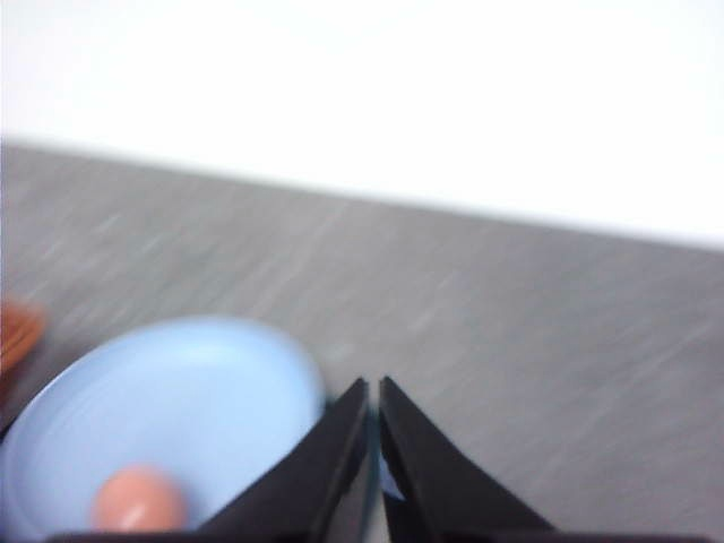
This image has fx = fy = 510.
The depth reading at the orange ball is 279 millimetres.
